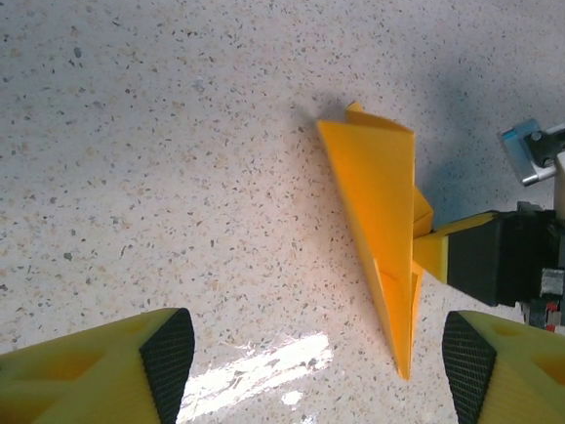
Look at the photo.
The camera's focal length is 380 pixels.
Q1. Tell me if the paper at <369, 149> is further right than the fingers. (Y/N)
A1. Y

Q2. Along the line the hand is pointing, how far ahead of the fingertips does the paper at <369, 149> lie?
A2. Close to 0.157 m.

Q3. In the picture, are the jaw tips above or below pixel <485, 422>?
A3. The jaw tips appear above pixel <485, 422> in the picture.

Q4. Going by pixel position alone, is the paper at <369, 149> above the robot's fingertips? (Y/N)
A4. Y.

